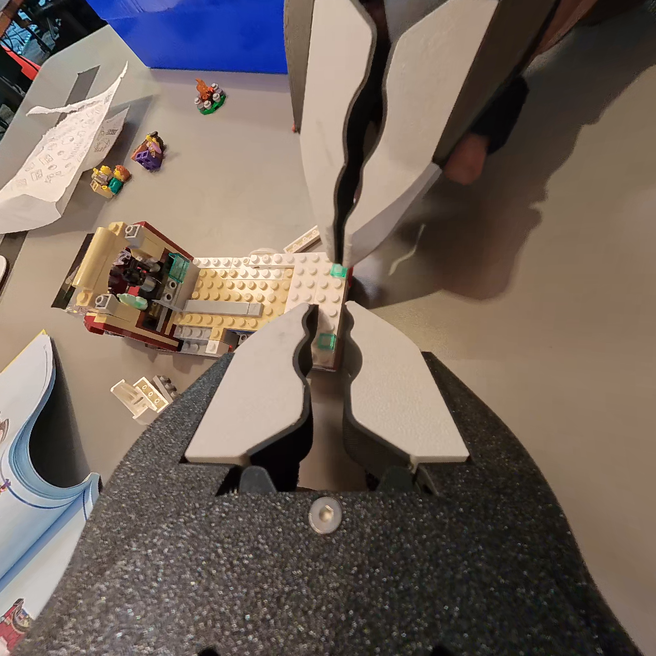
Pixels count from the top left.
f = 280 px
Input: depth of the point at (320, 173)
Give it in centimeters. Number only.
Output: 11.7
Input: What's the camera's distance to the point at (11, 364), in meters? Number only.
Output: 0.246
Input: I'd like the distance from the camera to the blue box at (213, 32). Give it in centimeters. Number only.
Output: 25.8
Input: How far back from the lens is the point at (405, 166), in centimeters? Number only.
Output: 10.1
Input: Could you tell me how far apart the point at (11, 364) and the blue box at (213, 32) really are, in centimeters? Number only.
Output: 35.6
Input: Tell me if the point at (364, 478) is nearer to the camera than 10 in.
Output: Yes
